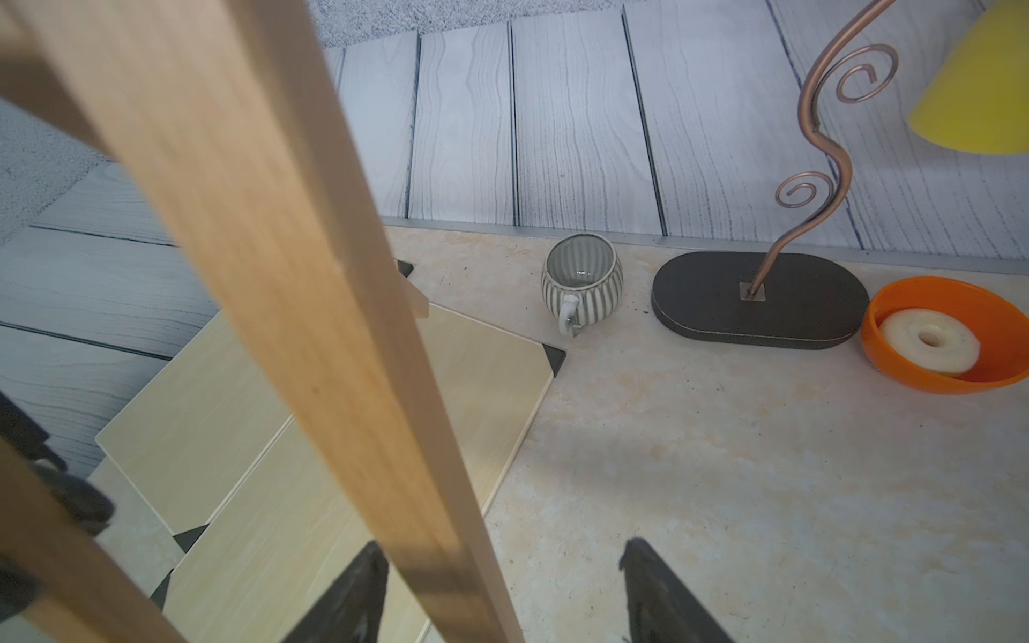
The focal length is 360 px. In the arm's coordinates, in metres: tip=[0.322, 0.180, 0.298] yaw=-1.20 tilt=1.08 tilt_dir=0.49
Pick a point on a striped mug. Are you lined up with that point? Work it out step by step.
Striped mug: pixel (584, 266)
Where the gripper would land if lowered straight down: (576, 590)
Error right in the image ≈ 0.045 m
Error up in the image ≈ 0.314 m
Image right, in the arm's axes = (cos(yaw), sin(yaw)) = (cos(-1.20), sin(-1.20)) = (0.362, -0.932)
Image up, in the arm's axes = (-sin(yaw), cos(yaw)) = (0.932, 0.362)
Move = error right × image right + error up × image up = 0.045 × (0.362, -0.932) + 0.314 × (0.932, 0.362) = (0.309, 0.072) m
New position = tip + move = (0.322, 0.180) + (0.309, 0.072) = (0.631, 0.252) m
Length of the move = √(0.309² + 0.072²) = 0.317 m
Lined up (within 0.02 m)? 0.317 ≥ 0.02, so no
